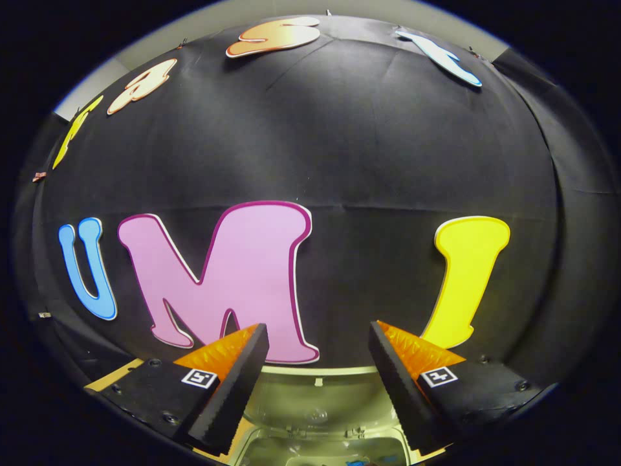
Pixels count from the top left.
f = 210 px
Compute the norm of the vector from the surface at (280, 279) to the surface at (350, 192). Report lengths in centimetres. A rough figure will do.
17 centimetres
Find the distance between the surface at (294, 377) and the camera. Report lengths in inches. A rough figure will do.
4 inches
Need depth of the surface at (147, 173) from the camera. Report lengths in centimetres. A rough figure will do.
28 centimetres
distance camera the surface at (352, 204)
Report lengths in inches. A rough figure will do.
11 inches
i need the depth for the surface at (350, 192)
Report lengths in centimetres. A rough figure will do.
27 centimetres
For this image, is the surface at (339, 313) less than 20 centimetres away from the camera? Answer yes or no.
no
